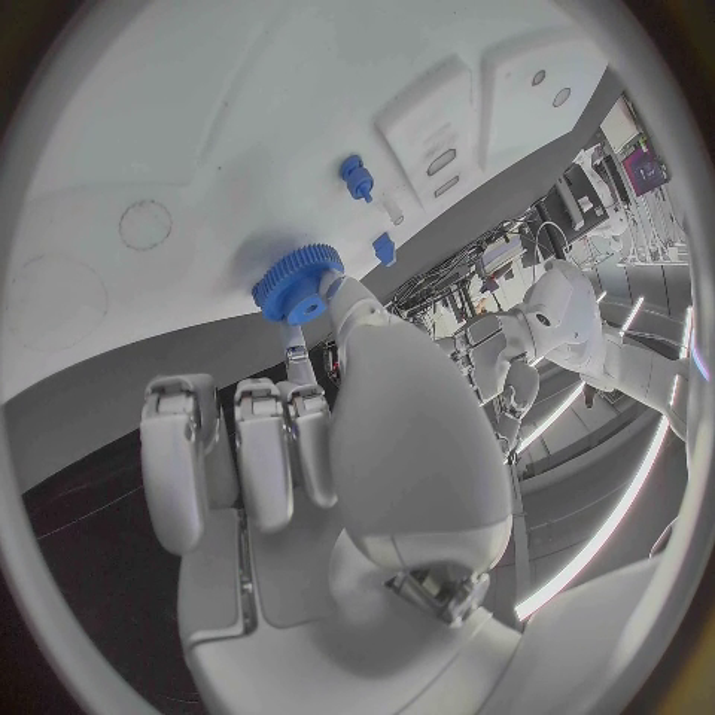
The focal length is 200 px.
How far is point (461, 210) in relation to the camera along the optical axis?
233mm

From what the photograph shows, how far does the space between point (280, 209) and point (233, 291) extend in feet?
0.225

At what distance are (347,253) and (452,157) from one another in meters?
0.118

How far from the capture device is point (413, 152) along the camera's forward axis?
0.299 feet

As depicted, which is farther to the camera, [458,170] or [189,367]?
[189,367]

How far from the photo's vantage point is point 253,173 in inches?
2.65

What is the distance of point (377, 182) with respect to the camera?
0.116 metres

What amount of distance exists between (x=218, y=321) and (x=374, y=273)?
0.230m

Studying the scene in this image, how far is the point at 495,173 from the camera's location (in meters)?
0.155

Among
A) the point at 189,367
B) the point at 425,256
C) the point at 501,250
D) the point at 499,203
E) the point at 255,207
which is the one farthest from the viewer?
the point at 501,250

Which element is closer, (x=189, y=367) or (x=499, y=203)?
(x=189, y=367)

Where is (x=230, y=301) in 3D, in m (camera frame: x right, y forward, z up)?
(-0.098, 0.143, 0.036)

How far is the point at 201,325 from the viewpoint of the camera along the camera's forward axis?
0.147 m

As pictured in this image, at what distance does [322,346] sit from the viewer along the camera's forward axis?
2.176 feet

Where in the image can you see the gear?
(298,285)

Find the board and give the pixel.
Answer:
[179,134]

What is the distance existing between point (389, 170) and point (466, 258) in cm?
57.1

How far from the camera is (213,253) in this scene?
0.091 metres

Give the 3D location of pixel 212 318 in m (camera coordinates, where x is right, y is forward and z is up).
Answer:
(-0.118, 0.145, 0.027)
